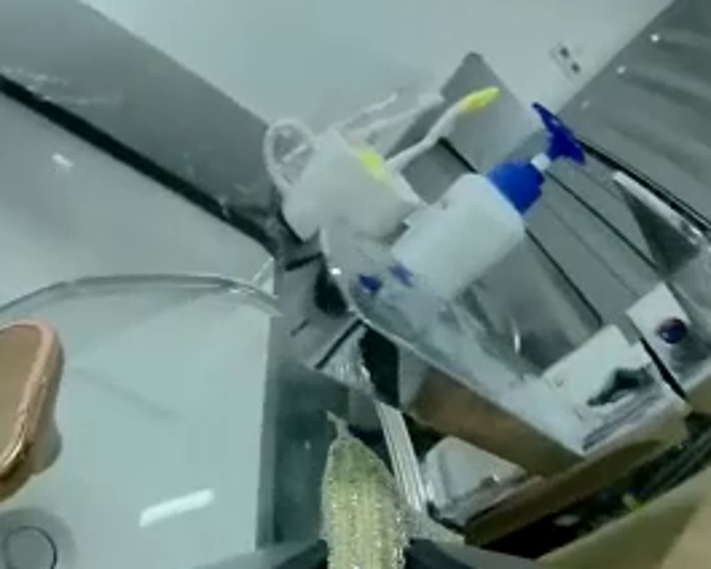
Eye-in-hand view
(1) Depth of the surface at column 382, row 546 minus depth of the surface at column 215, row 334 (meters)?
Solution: -0.164 m.
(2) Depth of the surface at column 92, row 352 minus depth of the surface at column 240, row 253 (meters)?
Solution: -0.063 m.
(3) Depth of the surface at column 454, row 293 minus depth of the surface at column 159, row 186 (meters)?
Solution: -0.060 m.
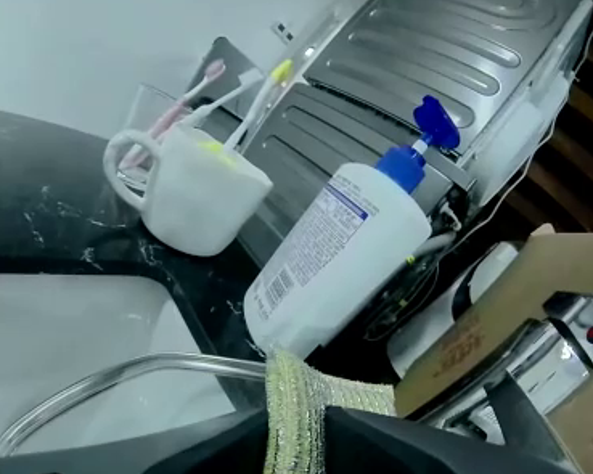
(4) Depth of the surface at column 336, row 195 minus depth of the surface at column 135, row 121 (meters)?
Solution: -0.089 m.
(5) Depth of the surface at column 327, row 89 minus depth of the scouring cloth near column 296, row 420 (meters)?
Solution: 0.503 m.
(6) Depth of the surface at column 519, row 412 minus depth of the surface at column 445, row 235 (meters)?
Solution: -0.404 m.
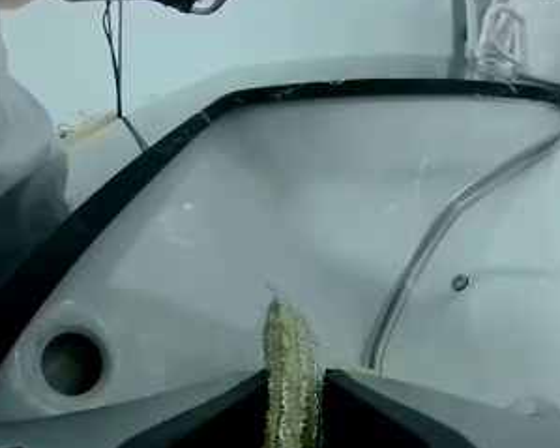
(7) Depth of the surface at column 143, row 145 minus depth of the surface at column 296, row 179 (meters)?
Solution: -0.089 m.
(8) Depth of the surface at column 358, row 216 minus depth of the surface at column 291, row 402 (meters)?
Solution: 0.121 m.
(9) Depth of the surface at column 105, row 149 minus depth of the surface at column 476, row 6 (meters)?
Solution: -0.122 m.
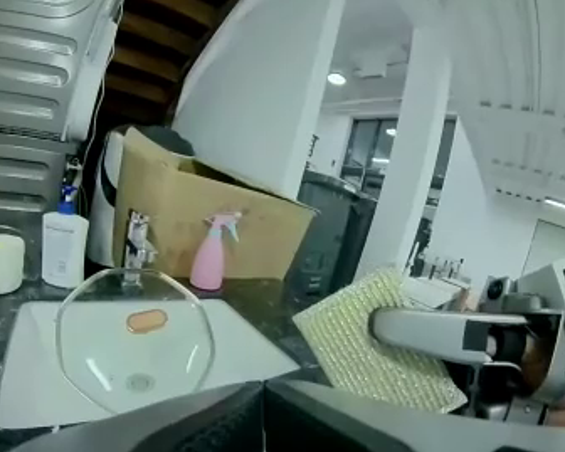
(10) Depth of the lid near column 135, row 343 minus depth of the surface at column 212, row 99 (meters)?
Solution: -1.359 m.
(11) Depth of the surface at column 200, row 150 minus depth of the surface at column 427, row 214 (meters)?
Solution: -3.323 m.
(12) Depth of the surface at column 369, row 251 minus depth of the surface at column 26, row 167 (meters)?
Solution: 1.203 m.
